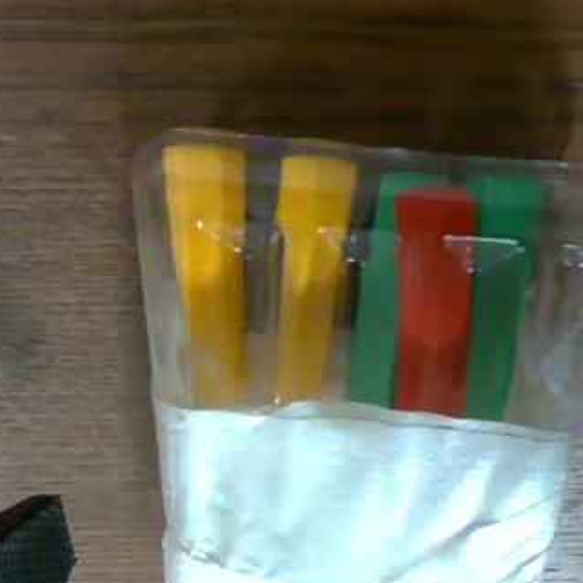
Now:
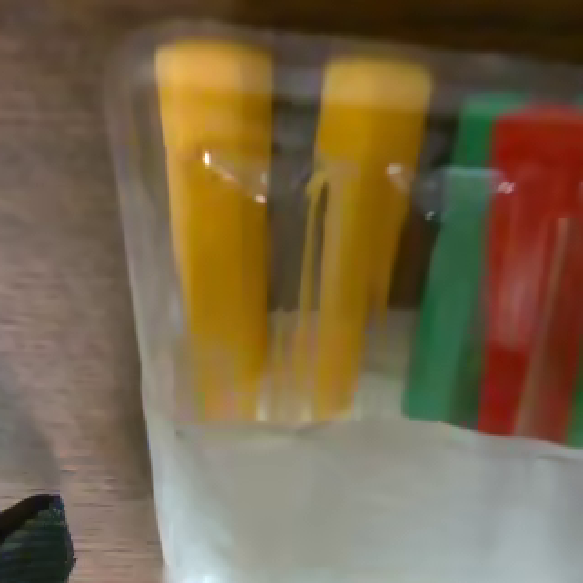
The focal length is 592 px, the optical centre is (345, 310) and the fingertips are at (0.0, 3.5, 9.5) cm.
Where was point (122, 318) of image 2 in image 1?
[134, 337]
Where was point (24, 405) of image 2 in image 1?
[53, 410]
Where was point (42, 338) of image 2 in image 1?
[69, 354]
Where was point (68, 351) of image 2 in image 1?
[89, 364]
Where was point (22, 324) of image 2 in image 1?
[53, 343]
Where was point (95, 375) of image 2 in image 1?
[111, 383]
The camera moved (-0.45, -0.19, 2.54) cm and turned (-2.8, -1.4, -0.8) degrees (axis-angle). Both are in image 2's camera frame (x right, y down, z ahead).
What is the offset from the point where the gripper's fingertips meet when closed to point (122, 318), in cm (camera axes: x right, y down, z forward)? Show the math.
Same point in image 1: (134, 337)
Lens distortion: small
Corrected for the turn = (134, 337) rotated by (2.8, 1.4, 0.8) degrees = (150, 305)
Parallax in x = 150 − 122 = 28 px
Pixels from centre = 150 − 345 = -195 px
Depth = (focal length × move right − pixels from centre × move ahead) ÷ parallax = (592 × (-0.45) − (-195) × 2.54) ÷ 28 = (-266.4 − (-495.3)) ÷ 28 = 228.9 ÷ 28 = 8.2 cm
Right of the camera = (x − centre x) × depth ÷ focal length = (122 − 345) × 8.2 ÷ 592 = -3.1 cm
Down from the camera = (y − centre y) × depth ÷ focal length = (318 − 310) × 8.2 ÷ 592 = 0.1 cm
Offset = (right, down, depth) − fingertips = (-3.1, 0.1, 8.2) − (0.0, 3.5, 9.5) = (-3.1, -3.4, -1.3) cm
Between the fingers? no
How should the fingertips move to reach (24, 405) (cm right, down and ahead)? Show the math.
Same point in image 1: (53, 410)
Lens distortion: small
Corrected for the turn = (53, 410) rotated by (2.8, 1.4, 0.8) degrees = (72, 376)
Parallax in x = 72 − 24 = 48 px
Pixels from centre = 72 − 345 = -273 px
Depth = (focal length × move right − pixels from centre × move ahead) ÷ parallax = (592 × (-0.45) − (-273) × 2.54) ÷ 48 = (-266.4 − (-693.42)) ÷ 48 = 427.02 ÷ 48 = 8.9 cm
Right of the camera = (x − centre x) × depth ÷ focal length = (24 − 345) × 8.9 ÷ 592 = -4.8 cm
Down from the camera = (y − centre y) × depth ÷ focal length = (405 − 310) × 8.9 ÷ 592 = 1.4 cm
Offset = (right, down, depth) − fingertips = (-4.8, 1.4, 8.9) − (0.0, 3.5, 9.5) = (-4.8, -2.1, -0.6) cm
Between the fingers? no
